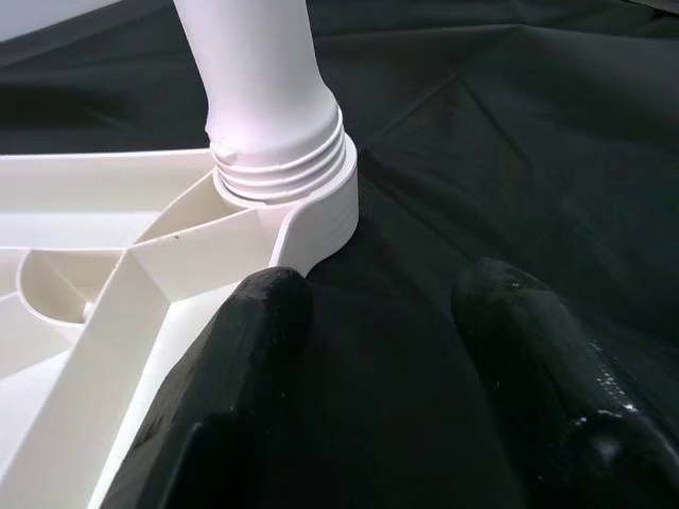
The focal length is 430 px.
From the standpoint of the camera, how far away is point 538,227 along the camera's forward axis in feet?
0.540

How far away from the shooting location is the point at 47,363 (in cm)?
14.7

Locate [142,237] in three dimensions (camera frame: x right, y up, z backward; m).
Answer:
(-0.075, 0.007, -0.158)

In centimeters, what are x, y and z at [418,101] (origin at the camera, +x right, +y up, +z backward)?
(4.0, 8.3, -23.0)

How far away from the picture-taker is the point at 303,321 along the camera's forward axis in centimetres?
9.3

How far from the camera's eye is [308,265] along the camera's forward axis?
0.154 meters

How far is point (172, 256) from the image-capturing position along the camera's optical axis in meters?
0.154

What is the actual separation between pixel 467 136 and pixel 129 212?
0.531 ft

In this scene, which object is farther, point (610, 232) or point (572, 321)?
point (610, 232)

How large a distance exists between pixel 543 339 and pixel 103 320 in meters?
0.129

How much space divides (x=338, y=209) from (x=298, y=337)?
73 mm

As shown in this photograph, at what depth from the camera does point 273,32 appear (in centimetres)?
11.7

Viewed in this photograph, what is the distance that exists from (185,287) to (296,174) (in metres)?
0.066

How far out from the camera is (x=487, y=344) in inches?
3.13

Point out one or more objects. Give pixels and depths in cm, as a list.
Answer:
- corner socket [308, 207]: 13.9 cm

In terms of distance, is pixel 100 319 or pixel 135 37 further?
pixel 135 37

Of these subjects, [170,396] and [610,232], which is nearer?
[170,396]

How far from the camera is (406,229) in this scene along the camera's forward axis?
17.0 cm
